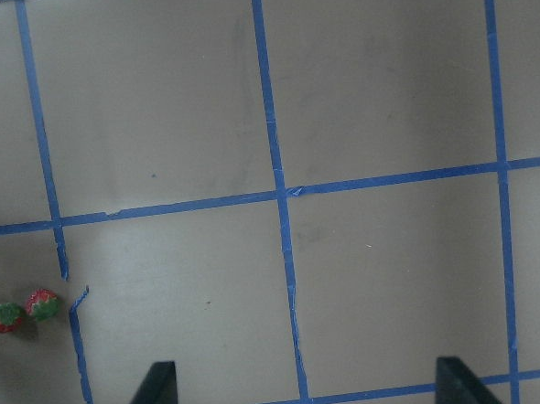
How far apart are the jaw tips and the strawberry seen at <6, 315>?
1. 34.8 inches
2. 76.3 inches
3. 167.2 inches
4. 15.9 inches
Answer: 4.
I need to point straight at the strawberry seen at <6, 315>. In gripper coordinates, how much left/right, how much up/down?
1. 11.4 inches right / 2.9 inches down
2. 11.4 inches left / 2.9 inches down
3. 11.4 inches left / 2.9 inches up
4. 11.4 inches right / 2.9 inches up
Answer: 2.
